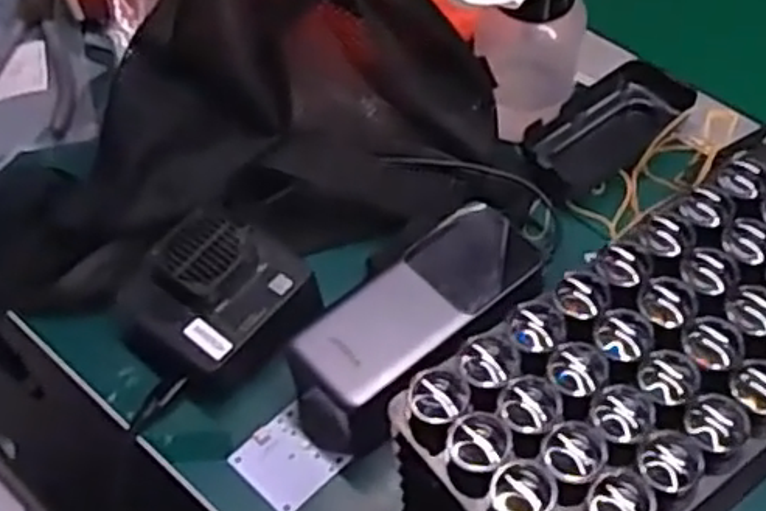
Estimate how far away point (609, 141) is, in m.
0.526
